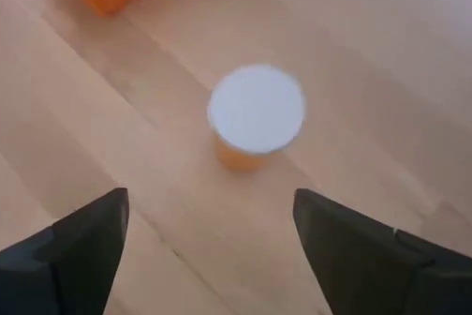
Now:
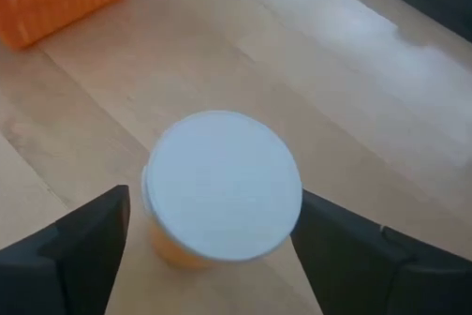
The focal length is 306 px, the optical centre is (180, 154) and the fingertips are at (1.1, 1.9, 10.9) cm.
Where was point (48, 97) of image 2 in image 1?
[132, 50]
